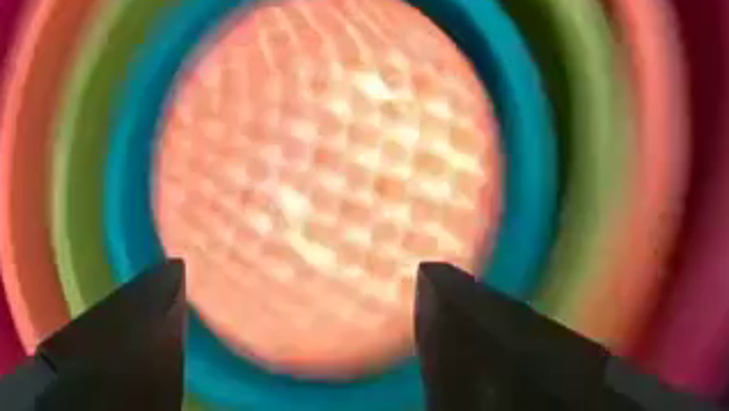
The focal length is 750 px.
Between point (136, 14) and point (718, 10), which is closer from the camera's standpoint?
point (718, 10)

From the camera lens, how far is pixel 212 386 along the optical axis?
8.85 inches

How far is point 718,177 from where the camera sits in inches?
6.83

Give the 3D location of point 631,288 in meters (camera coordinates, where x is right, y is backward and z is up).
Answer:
(0.057, -0.178, -0.018)

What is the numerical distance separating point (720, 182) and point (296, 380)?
0.385ft

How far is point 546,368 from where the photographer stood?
77mm

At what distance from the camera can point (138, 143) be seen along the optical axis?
0.827ft

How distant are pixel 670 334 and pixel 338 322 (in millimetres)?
82

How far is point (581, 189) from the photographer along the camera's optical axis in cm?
19.2

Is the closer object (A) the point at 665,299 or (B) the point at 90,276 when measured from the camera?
(A) the point at 665,299

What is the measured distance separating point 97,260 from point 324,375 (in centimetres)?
9.2

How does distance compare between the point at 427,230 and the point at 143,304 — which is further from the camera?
the point at 427,230

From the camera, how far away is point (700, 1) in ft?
0.60

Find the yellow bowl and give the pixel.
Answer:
(322, 141)

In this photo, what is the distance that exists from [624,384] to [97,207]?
0.696 ft

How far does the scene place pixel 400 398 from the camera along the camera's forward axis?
201 mm

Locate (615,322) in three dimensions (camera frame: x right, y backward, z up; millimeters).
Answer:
(53, -178, -25)

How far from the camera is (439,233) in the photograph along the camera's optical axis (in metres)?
0.20
